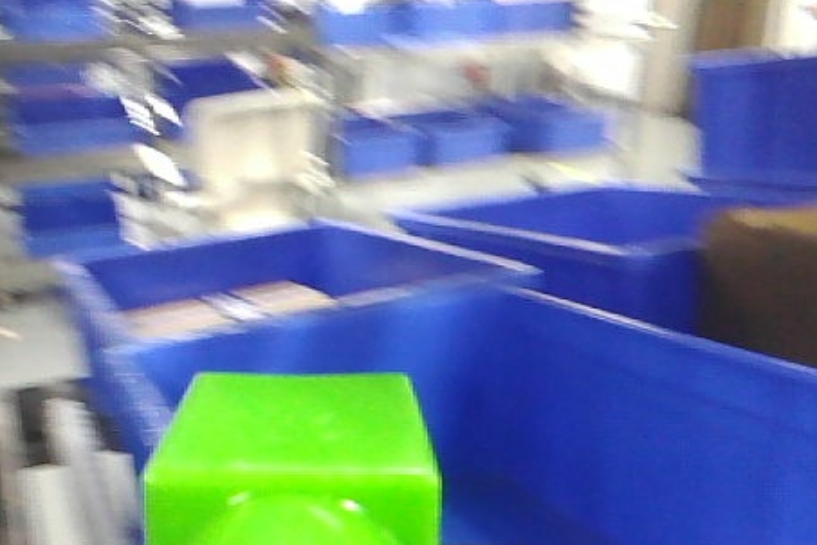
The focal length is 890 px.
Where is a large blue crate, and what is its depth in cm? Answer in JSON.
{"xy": [792, 123], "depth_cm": 113.5}
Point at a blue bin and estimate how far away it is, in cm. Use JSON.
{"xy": [668, 468], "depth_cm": 54.4}
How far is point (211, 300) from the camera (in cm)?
104.8
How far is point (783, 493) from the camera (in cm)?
46.8
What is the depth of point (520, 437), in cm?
69.6
